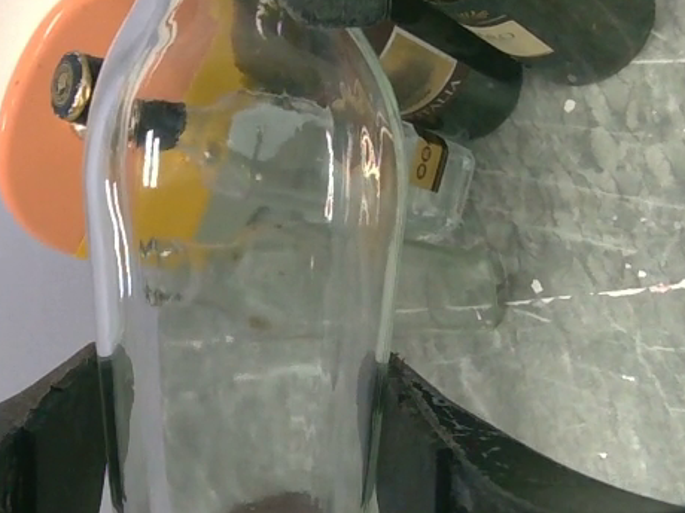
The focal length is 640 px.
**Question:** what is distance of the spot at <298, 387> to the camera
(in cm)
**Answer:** roughly 13.0 centimeters

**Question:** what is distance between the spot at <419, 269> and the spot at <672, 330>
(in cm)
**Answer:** roughly 16.5 centimeters

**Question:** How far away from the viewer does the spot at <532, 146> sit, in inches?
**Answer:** roughly 16.8 inches

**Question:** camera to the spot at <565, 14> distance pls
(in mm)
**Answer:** roughly 324 millimeters

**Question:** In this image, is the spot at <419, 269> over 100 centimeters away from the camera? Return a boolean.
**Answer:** false

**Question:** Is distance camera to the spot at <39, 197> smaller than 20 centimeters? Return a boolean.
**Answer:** false

